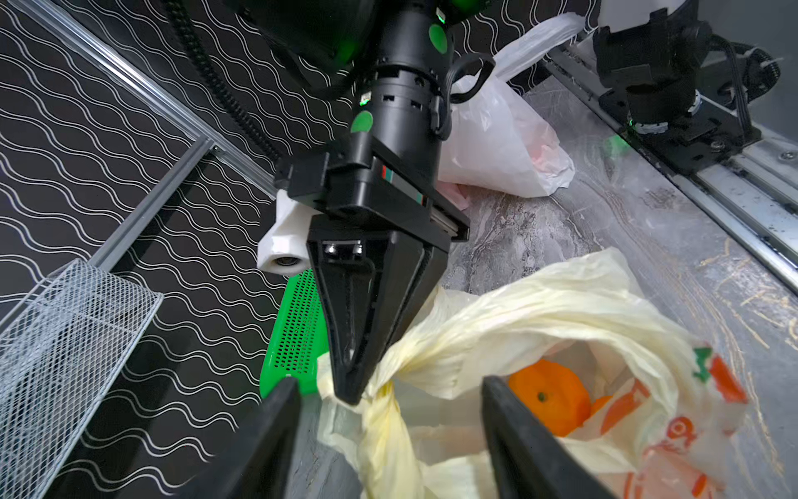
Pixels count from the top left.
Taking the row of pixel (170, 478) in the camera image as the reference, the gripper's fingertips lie above it.
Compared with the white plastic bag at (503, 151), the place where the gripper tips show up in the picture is lower.
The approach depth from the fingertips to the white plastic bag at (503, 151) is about 13.1 in.
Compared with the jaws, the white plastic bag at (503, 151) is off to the right.
